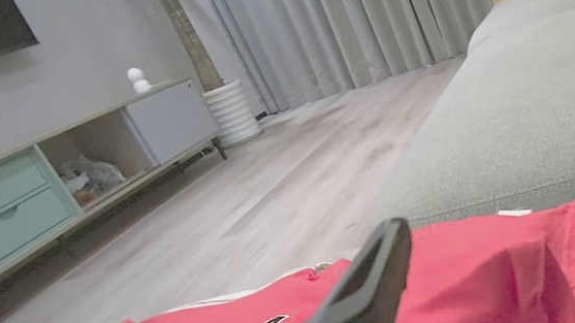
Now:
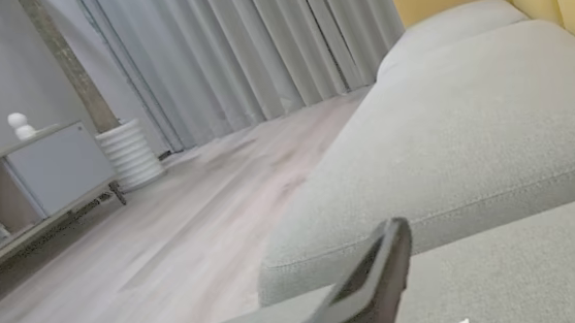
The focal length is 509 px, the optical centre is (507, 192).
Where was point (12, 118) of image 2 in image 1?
[131, 72]
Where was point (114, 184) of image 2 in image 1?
[216, 139]
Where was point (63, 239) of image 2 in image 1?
[170, 187]
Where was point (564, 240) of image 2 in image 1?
out of view
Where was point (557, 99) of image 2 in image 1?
out of view
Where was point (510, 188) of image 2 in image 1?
out of view
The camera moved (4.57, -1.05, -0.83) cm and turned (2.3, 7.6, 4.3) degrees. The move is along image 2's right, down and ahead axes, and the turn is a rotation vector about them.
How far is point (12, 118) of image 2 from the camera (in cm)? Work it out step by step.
Same point in image 1: (131, 72)
Lens distortion: too large to triangulate
Depth by eye ≈ 237.8 cm
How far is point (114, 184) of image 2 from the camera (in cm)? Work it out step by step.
Same point in image 1: (216, 139)
Lens distortion: too large to triangulate
Depth by eye ≈ 265.2 cm
